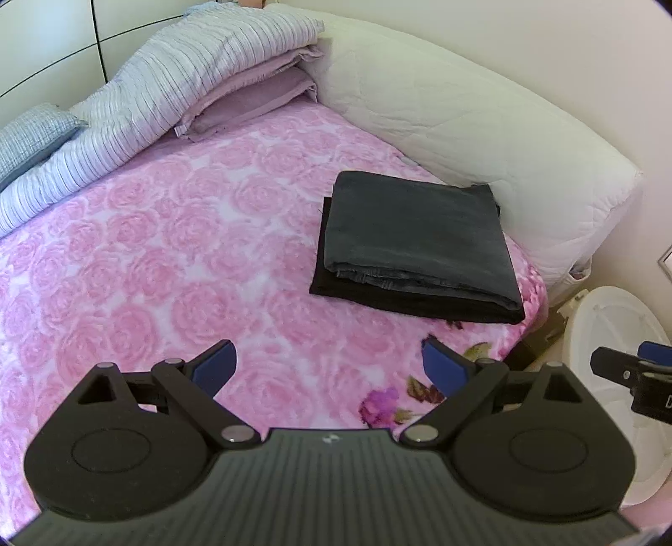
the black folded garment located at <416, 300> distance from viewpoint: 33.9 cm.
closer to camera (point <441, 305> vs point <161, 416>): Point <161, 416>.
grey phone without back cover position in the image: Can't see any grey phone without back cover.
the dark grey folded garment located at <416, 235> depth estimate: 34.1 cm.
